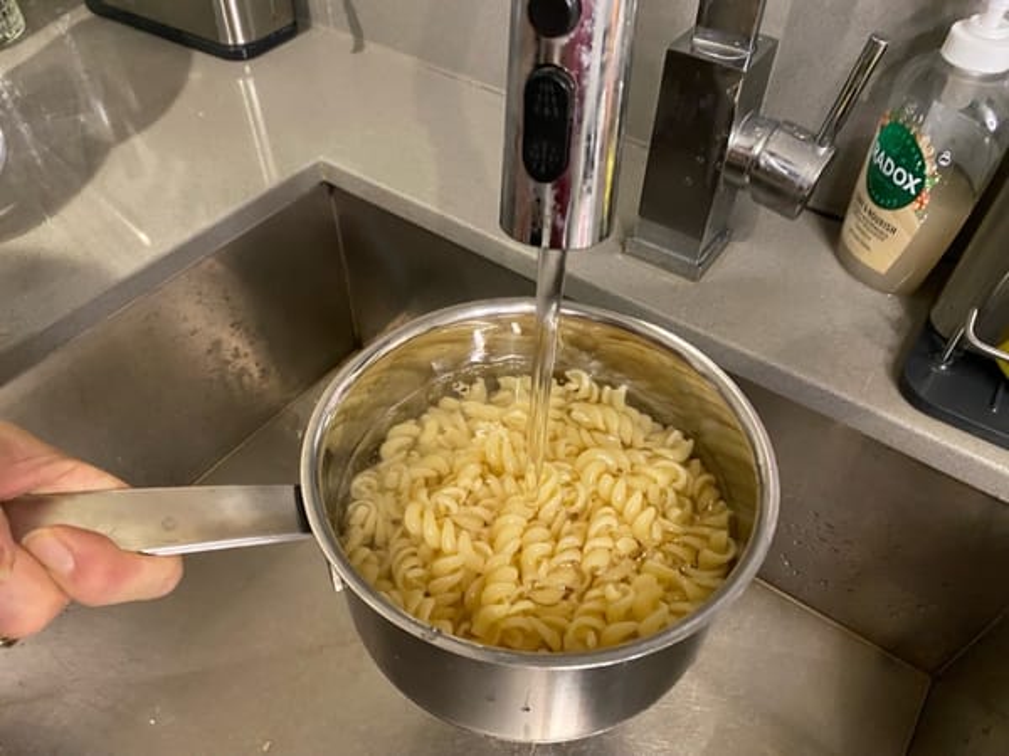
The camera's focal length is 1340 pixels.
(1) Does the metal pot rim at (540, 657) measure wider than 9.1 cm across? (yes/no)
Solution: yes
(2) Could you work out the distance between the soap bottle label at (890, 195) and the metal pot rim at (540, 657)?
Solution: roughly 26.7 cm
